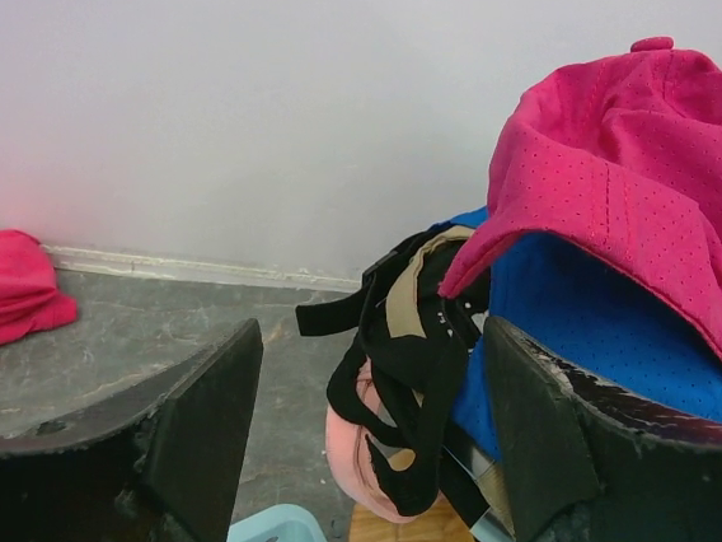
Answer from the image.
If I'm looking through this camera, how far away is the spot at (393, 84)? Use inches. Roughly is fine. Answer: I'd estimate 16 in.
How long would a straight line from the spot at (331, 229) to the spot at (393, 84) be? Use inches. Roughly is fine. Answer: Looks like 6 in.
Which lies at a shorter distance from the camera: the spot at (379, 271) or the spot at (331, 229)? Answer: That's the spot at (379, 271).
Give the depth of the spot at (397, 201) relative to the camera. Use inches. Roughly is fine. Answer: It's roughly 19 in from the lens.
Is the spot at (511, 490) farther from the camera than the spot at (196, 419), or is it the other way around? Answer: The spot at (511, 490), by depth.
